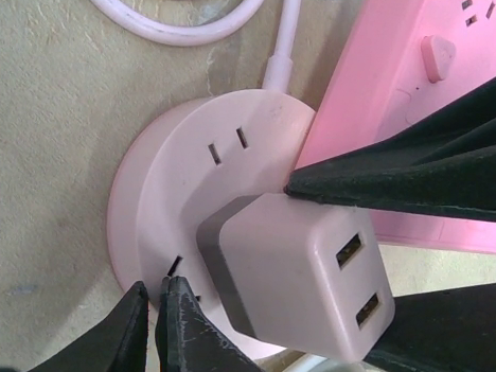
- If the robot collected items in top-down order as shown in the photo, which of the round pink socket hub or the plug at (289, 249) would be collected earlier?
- the round pink socket hub
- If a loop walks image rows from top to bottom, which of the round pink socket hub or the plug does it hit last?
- the plug
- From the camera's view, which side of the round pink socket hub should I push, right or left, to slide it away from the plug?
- right
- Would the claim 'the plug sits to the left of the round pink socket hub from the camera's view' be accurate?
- no
